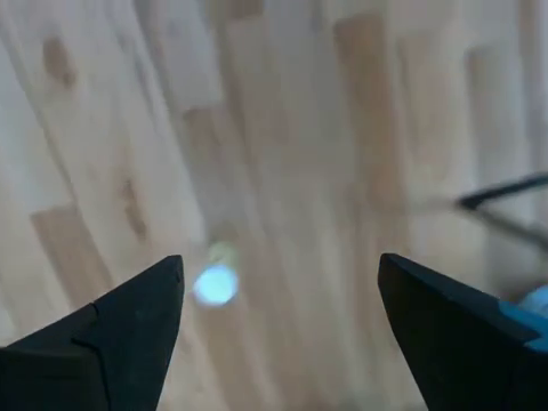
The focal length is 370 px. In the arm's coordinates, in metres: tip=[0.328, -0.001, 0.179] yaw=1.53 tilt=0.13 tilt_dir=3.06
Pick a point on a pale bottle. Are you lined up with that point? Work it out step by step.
Pale bottle: pixel (216, 287)
Where the gripper would land: (264, 176)
Offset right in the picture ≈ -0.033 m
Offset up in the picture ≈ -0.066 m
Picture right, in the arm's axes = (cos(yaw), sin(yaw)) = (cos(1.53), sin(1.53)) = (0.041, 0.999)
Picture up, in the arm's axes = (-sin(yaw), cos(yaw)) = (-0.999, 0.041)
Move = offset right * picture right + offset up * picture up = -0.033 * (0.041, 0.999) + (-0.066) * (-0.999, 0.041) = (0.065, -0.036) m
Target = tip + move = (0.328, -0.001) + (0.065, -0.036) = (0.393, -0.037) m
Length of the move = sqrt(0.065^2 + (-0.036)^2) = 0.074 m
Lined up (within 0.02 m)? 0.074 >= 0.02, so no
